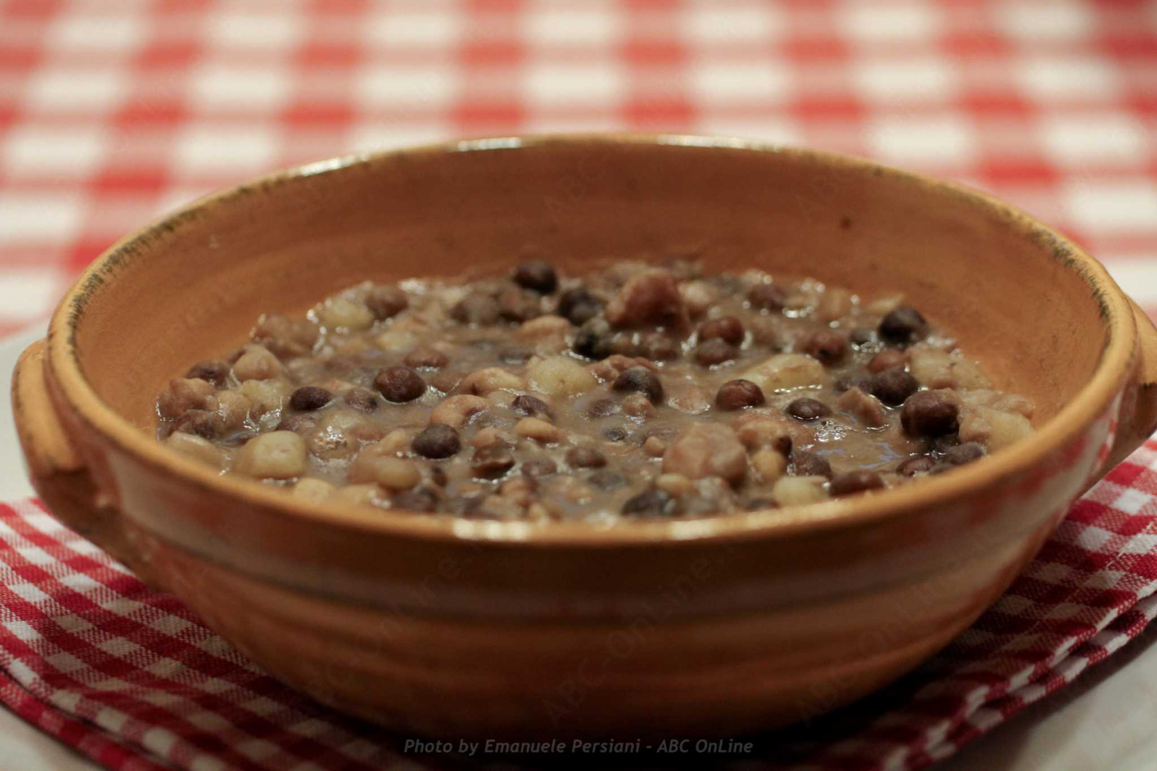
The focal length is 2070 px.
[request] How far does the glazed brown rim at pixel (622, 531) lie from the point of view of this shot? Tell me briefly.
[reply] Roughly 26.8 cm.
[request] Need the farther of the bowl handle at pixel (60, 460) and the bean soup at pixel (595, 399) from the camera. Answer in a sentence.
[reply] The bean soup is further.
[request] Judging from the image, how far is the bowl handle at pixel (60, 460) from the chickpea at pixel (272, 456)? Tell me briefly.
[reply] 4.4 cm
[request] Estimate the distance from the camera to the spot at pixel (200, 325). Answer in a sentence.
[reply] Its depth is about 39.2 cm.
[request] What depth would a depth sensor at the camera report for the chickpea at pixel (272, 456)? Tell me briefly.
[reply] Looks like 34.0 cm.
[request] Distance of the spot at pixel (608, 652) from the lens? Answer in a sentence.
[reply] The spot at pixel (608, 652) sits about 28.0 cm away.
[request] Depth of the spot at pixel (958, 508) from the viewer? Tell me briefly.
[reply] About 28.1 cm from the camera.
